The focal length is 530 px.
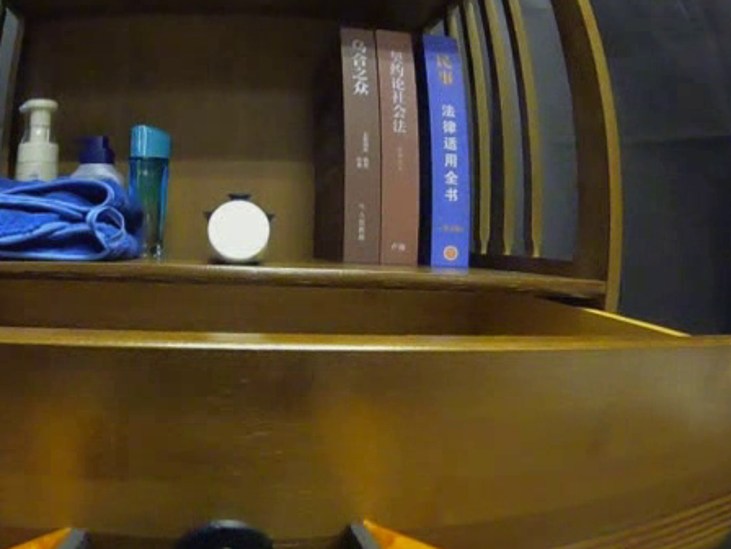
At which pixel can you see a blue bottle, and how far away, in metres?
(150, 183), 0.462 metres

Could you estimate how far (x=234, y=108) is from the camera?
603mm

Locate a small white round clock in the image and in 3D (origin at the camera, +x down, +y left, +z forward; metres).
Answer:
[239, 229], at (-0.032, 0.075, 0.315)

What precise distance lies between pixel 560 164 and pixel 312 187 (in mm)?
575

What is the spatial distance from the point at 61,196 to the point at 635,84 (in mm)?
972

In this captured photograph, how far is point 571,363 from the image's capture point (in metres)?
0.155

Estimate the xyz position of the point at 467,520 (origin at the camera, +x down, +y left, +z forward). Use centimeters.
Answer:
(8.5, -3.7, 15.0)

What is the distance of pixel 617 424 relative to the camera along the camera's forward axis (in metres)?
0.165

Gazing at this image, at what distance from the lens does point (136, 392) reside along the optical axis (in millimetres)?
118

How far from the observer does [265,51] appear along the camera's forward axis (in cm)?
61.0

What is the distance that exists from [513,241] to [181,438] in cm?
42.6

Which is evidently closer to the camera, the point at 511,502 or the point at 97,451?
the point at 97,451

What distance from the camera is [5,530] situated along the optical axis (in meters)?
0.108

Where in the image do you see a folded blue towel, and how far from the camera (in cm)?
[4,213], 26.5 cm

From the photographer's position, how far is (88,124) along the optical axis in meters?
0.557

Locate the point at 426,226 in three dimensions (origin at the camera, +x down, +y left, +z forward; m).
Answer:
(-0.052, -0.059, 0.503)

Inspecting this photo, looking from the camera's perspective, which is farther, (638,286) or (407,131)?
(638,286)

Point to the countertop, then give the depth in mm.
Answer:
(289, 273), 293 mm

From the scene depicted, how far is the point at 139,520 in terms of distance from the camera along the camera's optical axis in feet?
0.393

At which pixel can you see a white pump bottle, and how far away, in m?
(38, 141), 0.436 m

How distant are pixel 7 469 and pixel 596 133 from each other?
390mm

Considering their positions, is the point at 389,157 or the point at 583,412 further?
the point at 389,157
